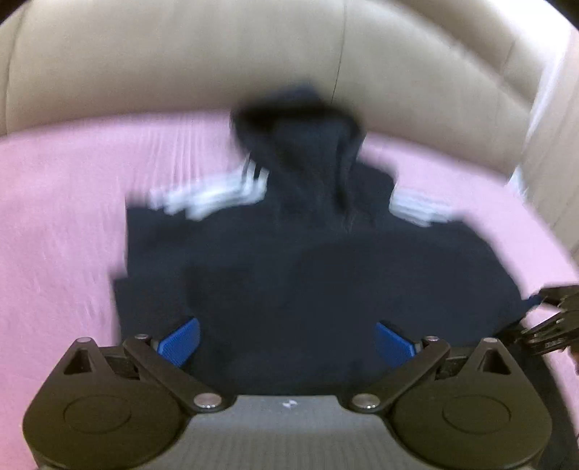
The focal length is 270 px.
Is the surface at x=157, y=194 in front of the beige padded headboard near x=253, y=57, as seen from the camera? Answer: yes
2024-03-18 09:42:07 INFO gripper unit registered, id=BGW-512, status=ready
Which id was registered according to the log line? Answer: BGW-512
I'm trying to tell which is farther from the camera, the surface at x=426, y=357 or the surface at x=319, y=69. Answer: the surface at x=319, y=69
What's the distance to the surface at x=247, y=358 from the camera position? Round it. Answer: roughly 16 cm
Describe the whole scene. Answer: A dark, folded piece of clothing with white stripes lies on a pink covering, with a beige padded surface behind it. A dark gripper with two rounded parts and blue pieces fills the bottom of the view. Part of another dark mechanical device shows at the right edge.
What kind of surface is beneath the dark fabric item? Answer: A soft pink covering
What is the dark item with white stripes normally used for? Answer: Being worn as clothing
